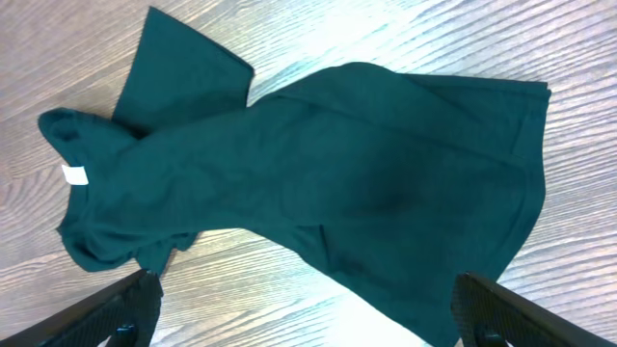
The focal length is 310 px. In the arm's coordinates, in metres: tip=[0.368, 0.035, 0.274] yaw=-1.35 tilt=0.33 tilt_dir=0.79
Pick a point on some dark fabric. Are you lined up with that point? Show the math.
Dark fabric: pixel (373, 167)
Spot straight below the gripper: (350, 167)
Error right in the picture: about 0.026 m
Error up in the picture: about 0.001 m
Picture right, in the arm's axes = (cos(yaw), sin(yaw)) = (cos(-1.35), sin(-1.35)) = (0.219, -0.976)
Picture up, in the arm's axes = (-sin(yaw), cos(yaw)) = (0.976, 0.219)
Move = error right * picture right + error up * picture up = 0.026 * (0.219, -0.976) + 0.001 * (0.976, 0.219) = (0.007, -0.025) m
New position = tip + move = (0.368, 0.035) + (0.007, -0.025) = (0.375, 0.010) m
Length of the move = sqrt(0.007^2 + (-0.025)^2) = 0.026 m
Lined up (within 0.02 m)? 0.026 >= 0.02, so no
